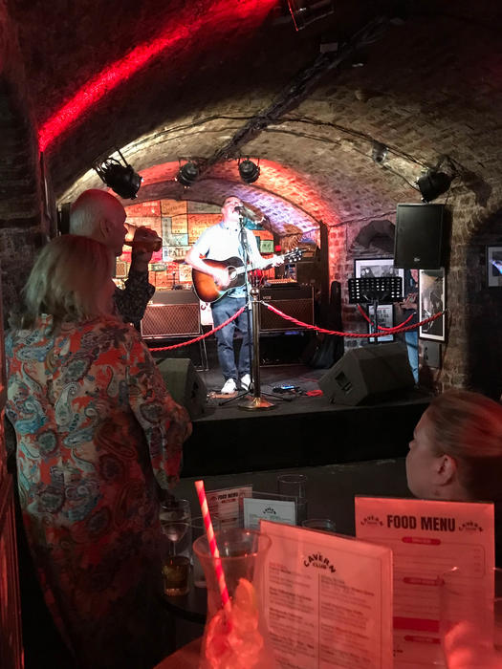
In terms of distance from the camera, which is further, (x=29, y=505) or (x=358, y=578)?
(x=29, y=505)

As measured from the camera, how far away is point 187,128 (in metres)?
6.18

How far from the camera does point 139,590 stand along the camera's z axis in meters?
1.83

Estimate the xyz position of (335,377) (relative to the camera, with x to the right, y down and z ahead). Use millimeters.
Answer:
(674, 348, 5121)

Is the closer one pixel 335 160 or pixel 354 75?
pixel 354 75

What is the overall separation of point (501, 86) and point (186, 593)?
4515mm

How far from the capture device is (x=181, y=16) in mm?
3152

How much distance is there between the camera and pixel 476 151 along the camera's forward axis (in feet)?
19.2

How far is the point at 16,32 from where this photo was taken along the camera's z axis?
2.22 metres

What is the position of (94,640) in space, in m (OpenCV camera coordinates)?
(-0.43, 0.85, 1.77)

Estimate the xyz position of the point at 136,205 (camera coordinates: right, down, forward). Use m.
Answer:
(-2.11, -2.38, 11.76)

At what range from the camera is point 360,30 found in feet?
13.9

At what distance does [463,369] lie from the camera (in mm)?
6473

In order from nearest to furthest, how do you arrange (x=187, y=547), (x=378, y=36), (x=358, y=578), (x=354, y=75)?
(x=358, y=578)
(x=187, y=547)
(x=378, y=36)
(x=354, y=75)

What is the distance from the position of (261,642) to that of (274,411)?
13.0 feet

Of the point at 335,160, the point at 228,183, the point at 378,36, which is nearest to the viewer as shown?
the point at 378,36

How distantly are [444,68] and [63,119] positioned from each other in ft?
9.43

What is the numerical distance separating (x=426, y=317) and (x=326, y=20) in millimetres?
3837

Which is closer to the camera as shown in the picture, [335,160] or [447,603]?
[447,603]

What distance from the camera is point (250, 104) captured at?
5.70 m

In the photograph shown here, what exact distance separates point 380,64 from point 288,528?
15.2ft

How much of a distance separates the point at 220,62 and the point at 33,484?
3288 millimetres

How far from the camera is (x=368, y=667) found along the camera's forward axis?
0.86 meters
